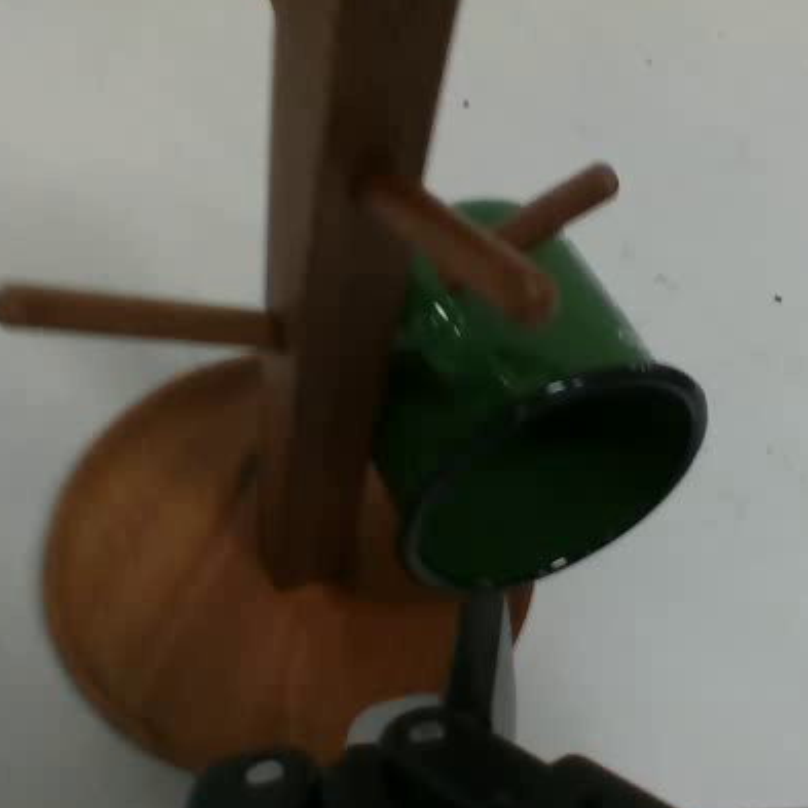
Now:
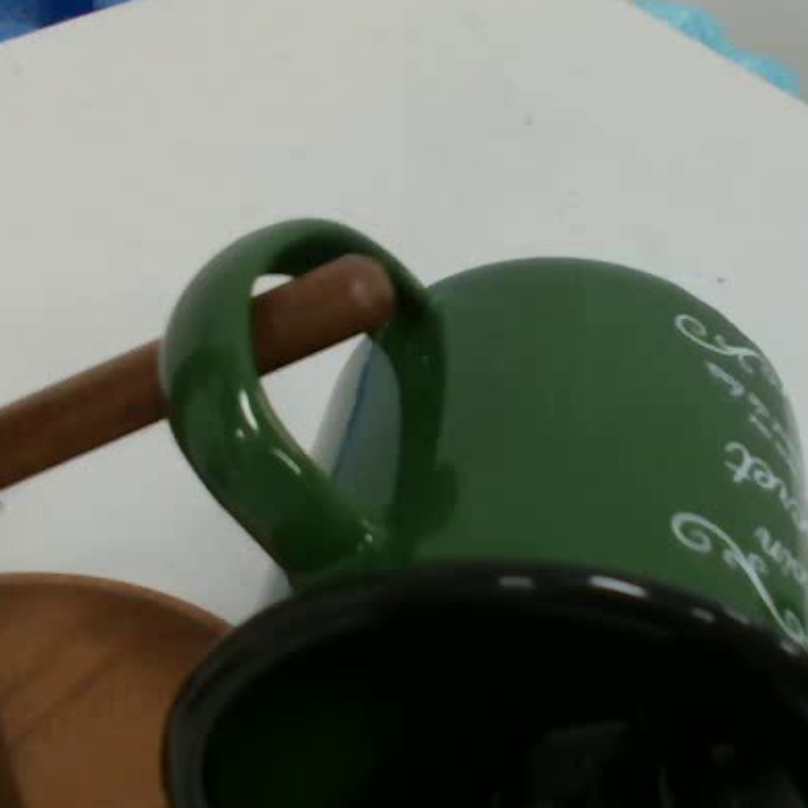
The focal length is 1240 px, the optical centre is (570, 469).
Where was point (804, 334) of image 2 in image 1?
[731, 112]
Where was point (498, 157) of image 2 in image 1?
out of view
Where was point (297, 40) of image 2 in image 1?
out of view
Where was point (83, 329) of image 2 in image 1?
[204, 171]
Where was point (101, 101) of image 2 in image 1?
out of view
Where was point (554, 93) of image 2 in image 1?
out of view
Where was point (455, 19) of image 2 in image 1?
out of view
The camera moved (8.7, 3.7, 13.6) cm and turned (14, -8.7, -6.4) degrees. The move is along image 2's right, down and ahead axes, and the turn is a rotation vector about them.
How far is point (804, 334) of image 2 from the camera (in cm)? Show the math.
Match in image 1: (731, 112)
Lens distortion: small
Corrected for the turn = (731, 112) rotated by (-14, 8.7, 6.4) degrees = (941, 448)
Parallax in x = 941 − 804 = 137 px
Pixels from centre = 941 − 570 = 371 px
Depth = (focal length × move right − pixels from centre × move ahead) ÷ parallax = (1240 × 8.7 − 371 × 13.6) ÷ 137 = (10788 − 5045.6) ÷ 137 = 5742.4 ÷ 137 = 41.9 cm
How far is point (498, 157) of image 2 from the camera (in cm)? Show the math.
Match in image 1: out of view, so can't triangulate
Estimated depth ≈ 47.2 cm
